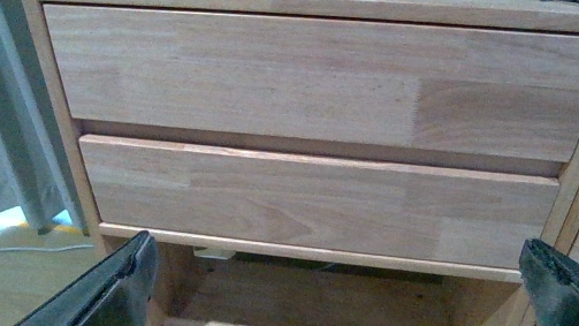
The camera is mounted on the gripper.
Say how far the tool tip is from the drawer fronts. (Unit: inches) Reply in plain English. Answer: Approximately 14.4 inches.
